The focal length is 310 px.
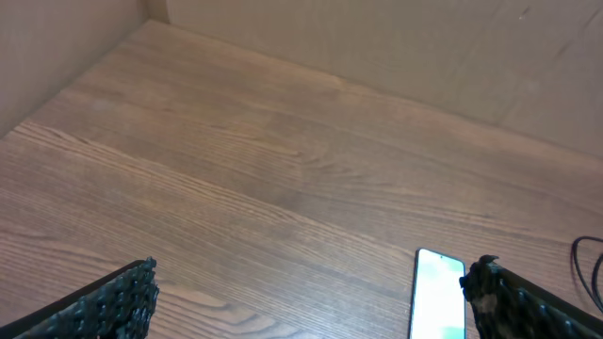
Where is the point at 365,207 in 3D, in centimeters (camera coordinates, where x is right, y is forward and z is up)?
(10.7, 52.2, -6.4)

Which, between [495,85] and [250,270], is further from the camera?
[495,85]

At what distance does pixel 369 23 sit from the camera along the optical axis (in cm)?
61.0

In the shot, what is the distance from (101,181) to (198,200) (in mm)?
158

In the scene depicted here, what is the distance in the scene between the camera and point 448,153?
0.62 metres

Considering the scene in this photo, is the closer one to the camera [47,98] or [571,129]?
[47,98]

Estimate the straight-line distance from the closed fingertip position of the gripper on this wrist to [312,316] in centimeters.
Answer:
35.8

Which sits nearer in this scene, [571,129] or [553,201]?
[553,201]

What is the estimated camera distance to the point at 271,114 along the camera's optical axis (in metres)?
0.62

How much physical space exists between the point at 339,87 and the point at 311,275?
1.408 feet

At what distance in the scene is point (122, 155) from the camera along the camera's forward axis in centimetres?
51.6

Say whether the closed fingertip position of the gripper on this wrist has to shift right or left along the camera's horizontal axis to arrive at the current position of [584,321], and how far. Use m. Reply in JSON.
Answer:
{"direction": "right", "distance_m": 0.062}

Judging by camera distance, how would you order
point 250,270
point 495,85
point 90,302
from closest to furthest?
1. point 90,302
2. point 250,270
3. point 495,85

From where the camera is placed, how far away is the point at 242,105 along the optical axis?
62.0 cm

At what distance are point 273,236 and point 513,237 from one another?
0.42 m

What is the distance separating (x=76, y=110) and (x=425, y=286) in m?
0.67

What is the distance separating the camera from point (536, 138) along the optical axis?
2.249 ft

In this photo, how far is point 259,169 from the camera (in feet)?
1.76

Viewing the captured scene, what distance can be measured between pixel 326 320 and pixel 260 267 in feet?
0.38

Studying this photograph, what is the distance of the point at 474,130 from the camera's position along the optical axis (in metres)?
0.67

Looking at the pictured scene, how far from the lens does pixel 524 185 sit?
600mm

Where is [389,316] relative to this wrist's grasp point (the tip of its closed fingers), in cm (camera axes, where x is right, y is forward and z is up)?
(12.3, 33.1, -17.2)

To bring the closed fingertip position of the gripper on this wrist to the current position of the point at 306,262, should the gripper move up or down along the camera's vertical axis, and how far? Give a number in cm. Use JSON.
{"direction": "down", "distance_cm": 10.3}

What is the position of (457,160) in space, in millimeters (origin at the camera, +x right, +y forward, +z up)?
(313, 614, 19)

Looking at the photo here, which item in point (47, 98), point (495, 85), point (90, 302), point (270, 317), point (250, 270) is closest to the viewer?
point (90, 302)

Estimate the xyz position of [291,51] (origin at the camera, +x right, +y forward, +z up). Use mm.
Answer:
(-25, 708, 275)

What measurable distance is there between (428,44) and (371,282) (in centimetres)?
47.1
